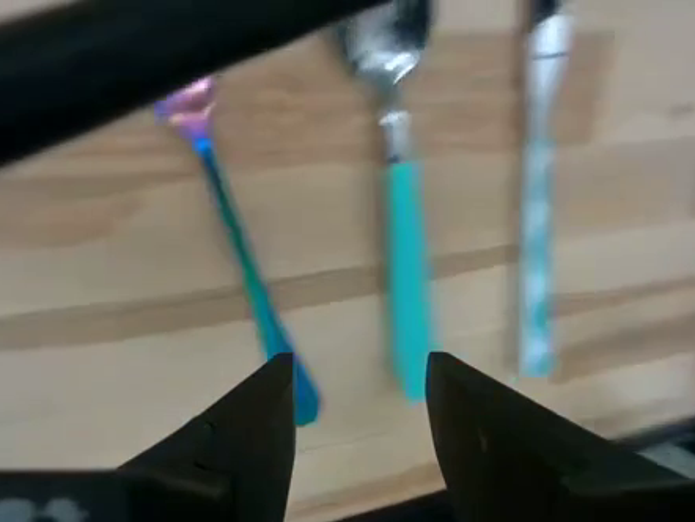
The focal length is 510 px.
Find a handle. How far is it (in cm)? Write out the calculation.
Pixel: (406, 225)
Edge pixels: (388, 281), (428, 280)
Apparent span = sqrt((428 - 388)^2 + (281 - 280)^2) = 40 px
True span ≈ 1.8 cm
Distance from the camera = focal length * true span / apparent span = 510 * 1.8 / 40 = 22.9 cm
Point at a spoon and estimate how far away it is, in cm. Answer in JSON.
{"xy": [183, 109], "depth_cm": 18.7}
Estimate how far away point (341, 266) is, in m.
0.230
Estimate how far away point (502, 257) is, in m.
0.249
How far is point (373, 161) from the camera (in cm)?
21.3
